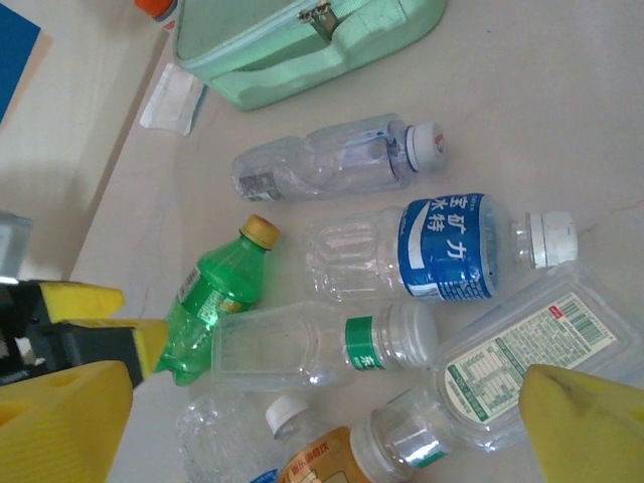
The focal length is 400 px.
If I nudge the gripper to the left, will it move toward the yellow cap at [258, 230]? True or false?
True
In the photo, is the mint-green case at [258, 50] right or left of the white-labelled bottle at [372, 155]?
Left
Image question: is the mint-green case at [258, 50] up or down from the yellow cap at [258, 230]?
Up
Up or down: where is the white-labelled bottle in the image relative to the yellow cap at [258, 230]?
Up
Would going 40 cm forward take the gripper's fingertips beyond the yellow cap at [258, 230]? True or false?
True
